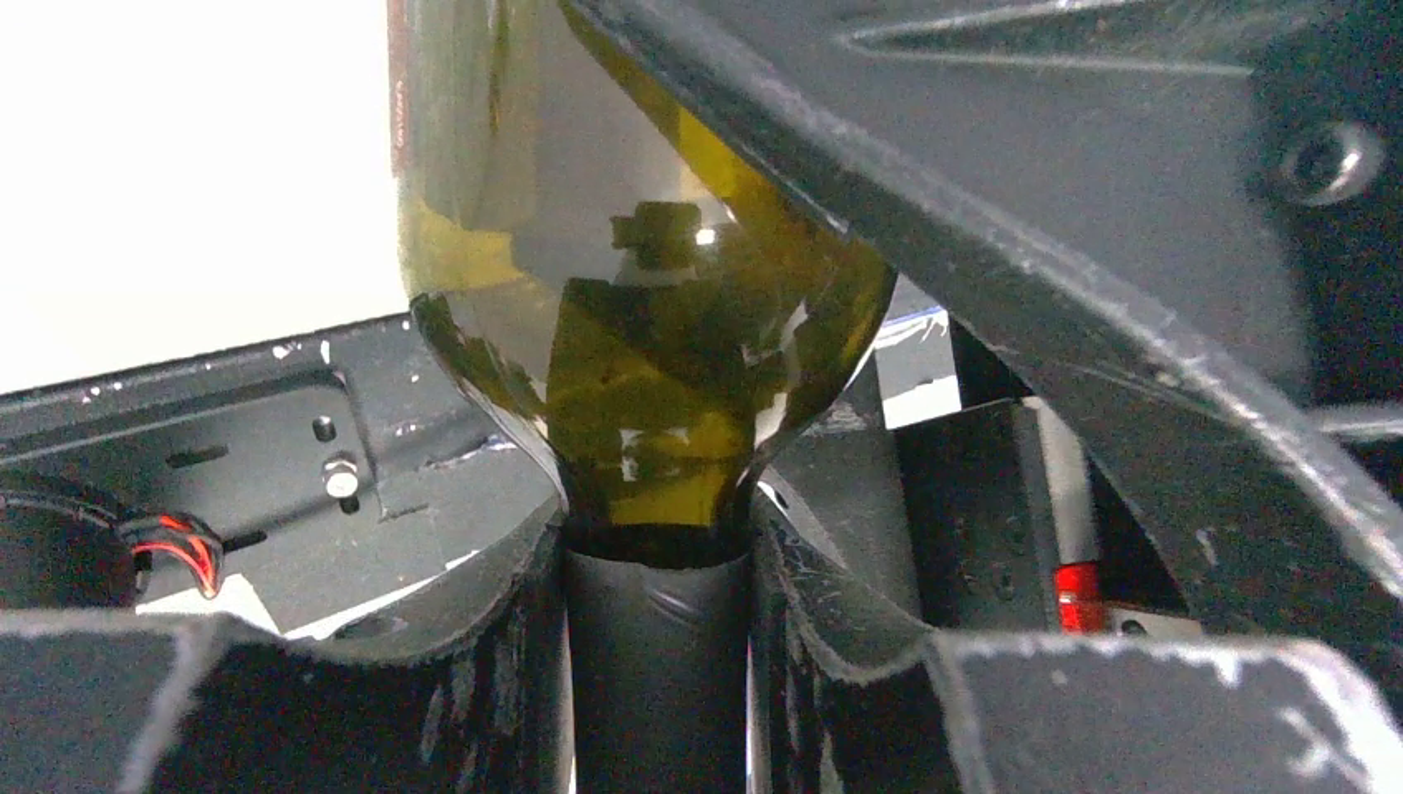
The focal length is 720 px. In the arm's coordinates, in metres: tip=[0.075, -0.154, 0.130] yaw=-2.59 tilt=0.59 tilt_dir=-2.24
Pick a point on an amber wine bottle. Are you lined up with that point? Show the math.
Amber wine bottle: at (651, 310)
Where the gripper would land: (477, 245)
Error right in the image ~ -0.018 m, ignoring height (the point only appears right of the landing spot because of the viewpoint)
Error up in the image ~ 0.065 m, ignoring height (the point only appears below the landing spot because of the viewpoint)
Image right, in the arm's axes = (cos(yaw), sin(yaw)) = (cos(-2.59), sin(-2.59)) = (-0.852, -0.524)
Image up, in the arm's axes = (-sin(yaw), cos(yaw)) = (0.524, -0.852)
Move = error right * image right + error up * image up = -0.018 * (-0.852, -0.524) + 0.065 * (0.524, -0.852) = (0.049, -0.046) m
Target = tip + move = (0.075, -0.154) + (0.049, -0.046) = (0.124, -0.200) m
Length of the move = sqrt(0.049**2 + (-0.046)**2) = 0.067 m
Lined up (within 0.02 m)? 0.067 >= 0.02, so no
